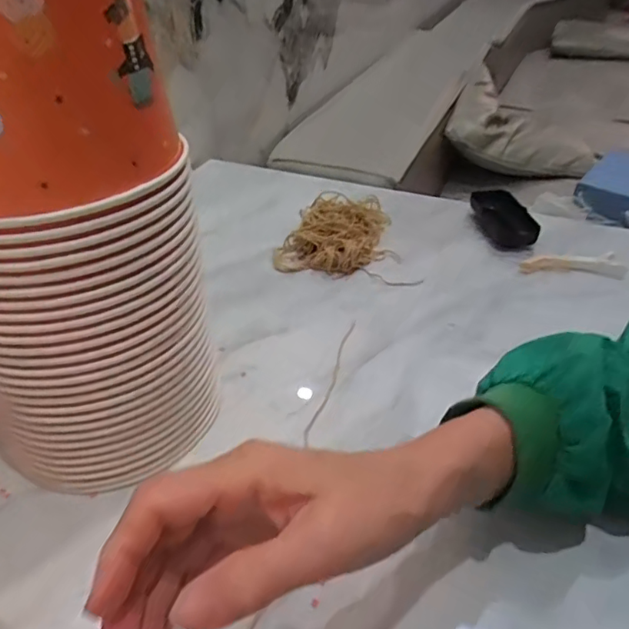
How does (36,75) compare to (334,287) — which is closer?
(36,75)

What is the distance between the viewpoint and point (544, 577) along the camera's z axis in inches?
14.07

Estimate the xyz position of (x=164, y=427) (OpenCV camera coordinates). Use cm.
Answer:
(-10.9, 8.2, 42.5)

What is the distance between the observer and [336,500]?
0.24 meters

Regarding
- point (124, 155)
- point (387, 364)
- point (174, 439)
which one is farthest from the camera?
point (387, 364)

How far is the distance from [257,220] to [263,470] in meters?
0.57

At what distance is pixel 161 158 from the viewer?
327 mm

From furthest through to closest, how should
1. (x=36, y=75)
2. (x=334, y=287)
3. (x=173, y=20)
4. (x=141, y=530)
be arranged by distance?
(x=173, y=20), (x=334, y=287), (x=36, y=75), (x=141, y=530)

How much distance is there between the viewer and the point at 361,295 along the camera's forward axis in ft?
1.94

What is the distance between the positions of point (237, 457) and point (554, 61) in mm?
2457

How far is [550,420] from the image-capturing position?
315mm

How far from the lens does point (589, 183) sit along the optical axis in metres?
1.12

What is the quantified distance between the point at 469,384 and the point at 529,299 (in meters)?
0.15

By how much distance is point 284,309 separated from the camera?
1.882 feet

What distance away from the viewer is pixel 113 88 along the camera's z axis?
0.29 m

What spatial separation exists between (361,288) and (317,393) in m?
0.16

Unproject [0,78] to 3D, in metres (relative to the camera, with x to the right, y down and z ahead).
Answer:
(-0.138, -0.104, 0.257)

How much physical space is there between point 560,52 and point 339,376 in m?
2.31

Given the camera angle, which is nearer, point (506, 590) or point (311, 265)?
point (506, 590)

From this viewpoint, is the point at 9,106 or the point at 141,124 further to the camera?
the point at 141,124

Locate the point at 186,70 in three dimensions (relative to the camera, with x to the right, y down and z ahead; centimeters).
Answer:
(-18.0, -34.3, 82.0)

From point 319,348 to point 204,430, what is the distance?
0.451 ft

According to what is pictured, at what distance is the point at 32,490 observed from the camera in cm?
40.6
